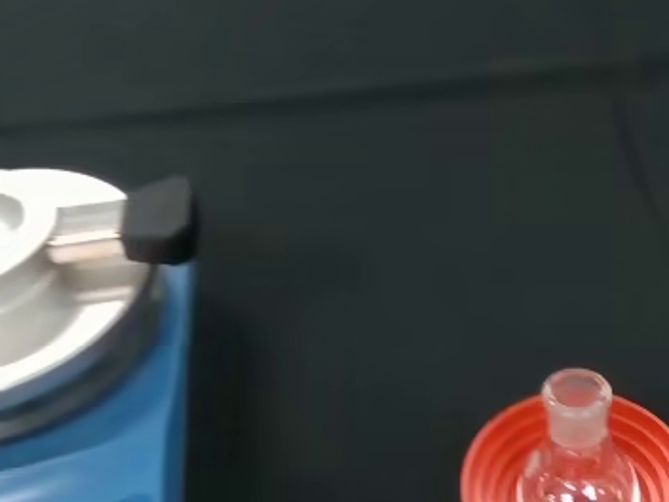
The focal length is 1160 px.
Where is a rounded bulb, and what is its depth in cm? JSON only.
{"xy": [576, 493], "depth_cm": 46.5}
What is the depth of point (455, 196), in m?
0.673
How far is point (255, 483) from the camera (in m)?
0.533
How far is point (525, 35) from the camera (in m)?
0.792
